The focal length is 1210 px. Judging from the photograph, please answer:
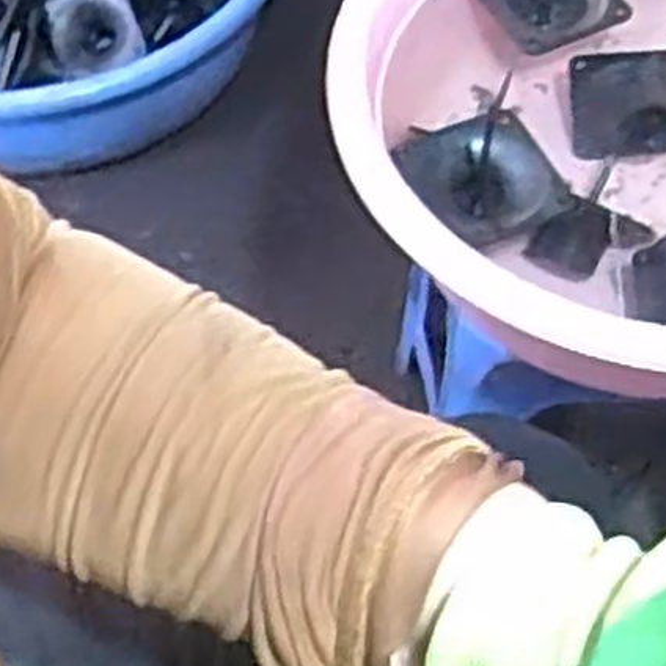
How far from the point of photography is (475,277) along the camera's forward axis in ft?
2.229

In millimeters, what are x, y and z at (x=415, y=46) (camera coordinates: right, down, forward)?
(66, -229, 957)

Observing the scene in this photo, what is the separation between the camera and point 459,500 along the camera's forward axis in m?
0.282

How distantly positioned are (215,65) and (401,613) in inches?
45.00

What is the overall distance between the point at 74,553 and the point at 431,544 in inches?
4.29

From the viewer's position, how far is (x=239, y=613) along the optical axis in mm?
309

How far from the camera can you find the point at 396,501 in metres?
0.282

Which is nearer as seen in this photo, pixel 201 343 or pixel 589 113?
pixel 201 343

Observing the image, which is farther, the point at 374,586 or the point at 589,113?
the point at 589,113

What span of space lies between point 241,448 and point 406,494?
0.047 m

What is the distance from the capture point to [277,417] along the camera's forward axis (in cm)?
30.9

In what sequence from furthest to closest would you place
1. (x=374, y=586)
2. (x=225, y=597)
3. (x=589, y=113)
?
1. (x=589, y=113)
2. (x=225, y=597)
3. (x=374, y=586)

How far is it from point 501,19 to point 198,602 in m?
0.638

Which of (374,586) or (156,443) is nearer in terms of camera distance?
(374,586)

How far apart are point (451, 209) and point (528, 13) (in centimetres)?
19.2

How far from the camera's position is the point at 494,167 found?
0.781 meters

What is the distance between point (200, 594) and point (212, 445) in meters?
0.038

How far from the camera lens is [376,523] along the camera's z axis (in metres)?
0.281

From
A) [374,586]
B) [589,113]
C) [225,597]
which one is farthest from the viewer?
[589,113]

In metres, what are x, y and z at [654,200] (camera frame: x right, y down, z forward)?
(0.224, -0.093, 0.828)

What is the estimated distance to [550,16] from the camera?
2.824 ft

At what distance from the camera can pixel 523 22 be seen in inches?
33.52

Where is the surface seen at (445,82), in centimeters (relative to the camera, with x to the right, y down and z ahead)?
(9.0, -19.9, 95.1)
